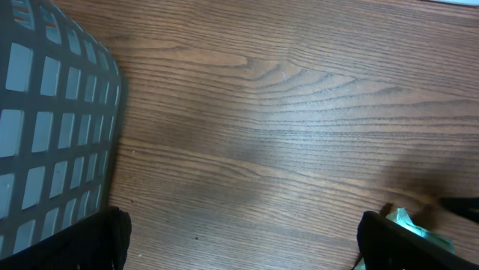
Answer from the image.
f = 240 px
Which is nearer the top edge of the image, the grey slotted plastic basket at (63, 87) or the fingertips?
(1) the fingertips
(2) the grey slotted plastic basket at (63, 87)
(2)
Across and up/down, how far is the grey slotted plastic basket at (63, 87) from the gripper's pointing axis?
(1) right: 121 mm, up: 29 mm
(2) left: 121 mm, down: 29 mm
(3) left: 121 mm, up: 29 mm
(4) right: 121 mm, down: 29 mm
(3)
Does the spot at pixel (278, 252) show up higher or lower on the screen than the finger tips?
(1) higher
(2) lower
(2)
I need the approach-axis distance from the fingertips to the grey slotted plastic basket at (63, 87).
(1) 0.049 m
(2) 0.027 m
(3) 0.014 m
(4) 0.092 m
(4)
